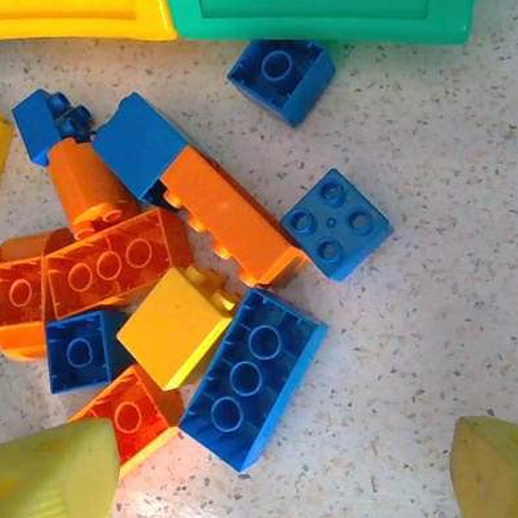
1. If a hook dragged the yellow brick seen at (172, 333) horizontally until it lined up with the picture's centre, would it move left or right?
right
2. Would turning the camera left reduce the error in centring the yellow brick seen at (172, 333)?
yes
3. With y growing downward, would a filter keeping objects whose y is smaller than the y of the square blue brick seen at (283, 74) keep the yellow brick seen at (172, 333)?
no
